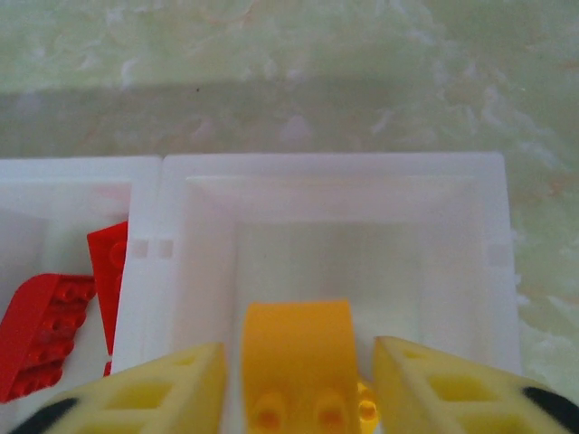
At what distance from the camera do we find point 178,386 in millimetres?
68

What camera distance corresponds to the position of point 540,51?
8.10 inches

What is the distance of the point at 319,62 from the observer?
0.720ft

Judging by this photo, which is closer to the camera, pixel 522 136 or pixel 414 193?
pixel 414 193

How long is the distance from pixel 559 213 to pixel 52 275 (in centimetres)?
26.5

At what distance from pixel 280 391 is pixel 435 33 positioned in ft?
0.737

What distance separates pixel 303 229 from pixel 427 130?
0.092 m

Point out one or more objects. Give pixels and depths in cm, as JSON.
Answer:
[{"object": "end bin", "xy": [336, 172], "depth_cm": 12.3}]

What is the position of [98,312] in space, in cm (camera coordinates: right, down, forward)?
(-11.1, 5.4, 20.0)

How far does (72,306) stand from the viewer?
0.616 feet

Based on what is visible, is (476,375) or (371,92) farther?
(371,92)

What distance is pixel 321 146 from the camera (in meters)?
0.209

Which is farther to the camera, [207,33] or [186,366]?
[207,33]

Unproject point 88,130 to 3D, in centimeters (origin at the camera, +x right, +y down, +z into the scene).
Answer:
(-13.3, -5.7, 22.8)

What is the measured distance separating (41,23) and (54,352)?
0.741 feet

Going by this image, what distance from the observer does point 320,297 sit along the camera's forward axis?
0.189m

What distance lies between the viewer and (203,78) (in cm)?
22.6

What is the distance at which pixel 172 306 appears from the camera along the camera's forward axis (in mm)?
120
